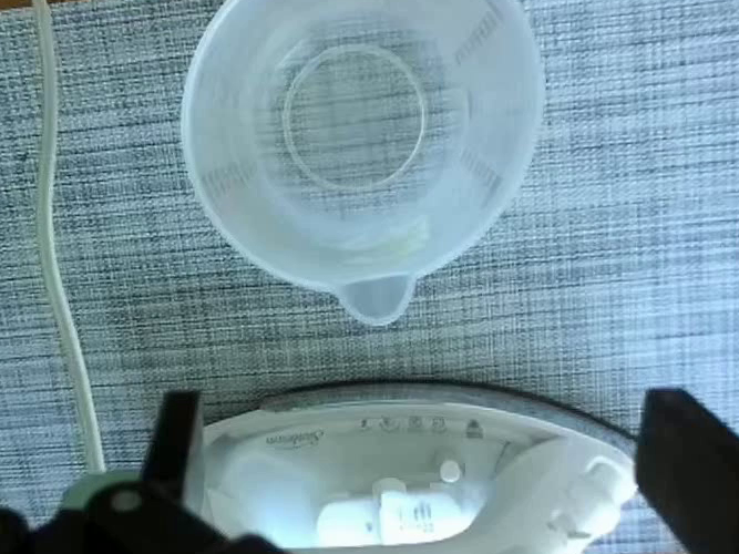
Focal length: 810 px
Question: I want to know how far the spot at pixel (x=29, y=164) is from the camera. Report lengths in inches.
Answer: 16.7 inches

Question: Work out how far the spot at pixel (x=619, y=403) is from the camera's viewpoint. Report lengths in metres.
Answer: 0.457 metres

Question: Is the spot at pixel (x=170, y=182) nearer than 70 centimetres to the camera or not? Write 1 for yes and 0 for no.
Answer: 1

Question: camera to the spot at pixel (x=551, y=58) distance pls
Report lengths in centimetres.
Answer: 42.4 centimetres

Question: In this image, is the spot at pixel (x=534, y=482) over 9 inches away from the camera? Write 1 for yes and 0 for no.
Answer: 1

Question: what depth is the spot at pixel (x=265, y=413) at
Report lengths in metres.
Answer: 0.426 metres

